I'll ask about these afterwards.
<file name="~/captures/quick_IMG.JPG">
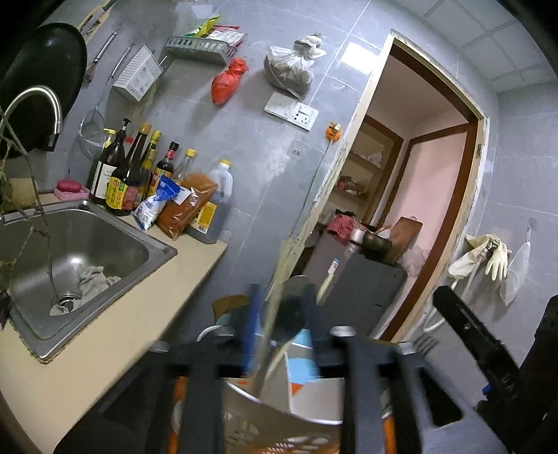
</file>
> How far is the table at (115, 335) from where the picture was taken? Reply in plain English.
About 18.2 cm.
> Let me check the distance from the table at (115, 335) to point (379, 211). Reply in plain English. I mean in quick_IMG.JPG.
It's about 214.6 cm.
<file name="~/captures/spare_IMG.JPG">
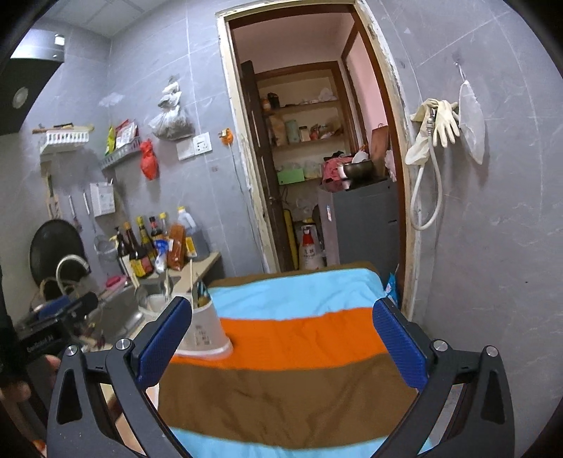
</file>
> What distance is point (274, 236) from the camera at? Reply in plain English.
105.6 cm from the camera.
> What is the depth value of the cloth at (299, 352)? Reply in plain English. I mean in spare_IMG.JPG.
37.0 cm or so.
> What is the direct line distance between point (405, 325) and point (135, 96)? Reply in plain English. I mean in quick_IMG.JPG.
Best guess: 148.0 cm.
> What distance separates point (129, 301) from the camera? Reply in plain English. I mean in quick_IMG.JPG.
25.1 cm from the camera.
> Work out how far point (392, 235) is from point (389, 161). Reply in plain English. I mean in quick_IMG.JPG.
They're about 90.9 cm apart.
